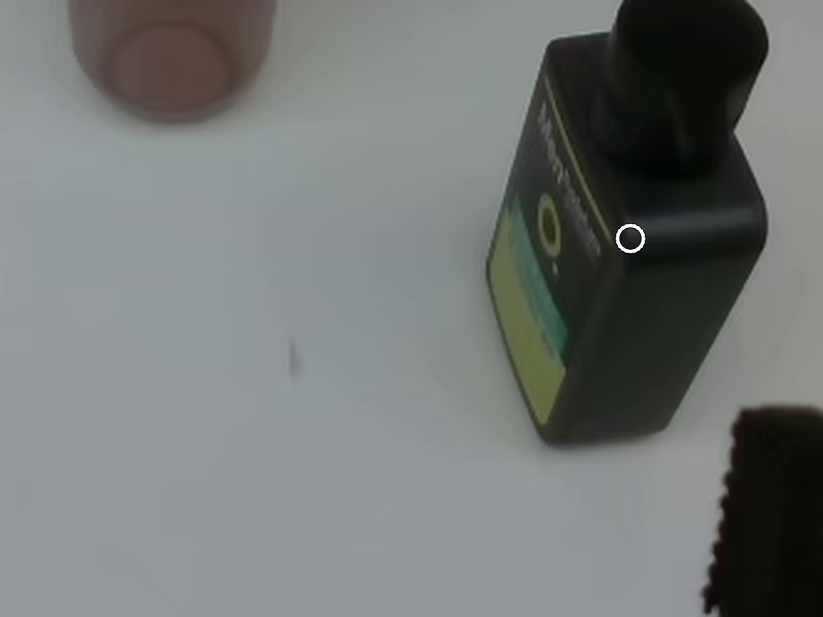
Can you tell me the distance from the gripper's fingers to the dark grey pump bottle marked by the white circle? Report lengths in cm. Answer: roughly 22.6 centimeters
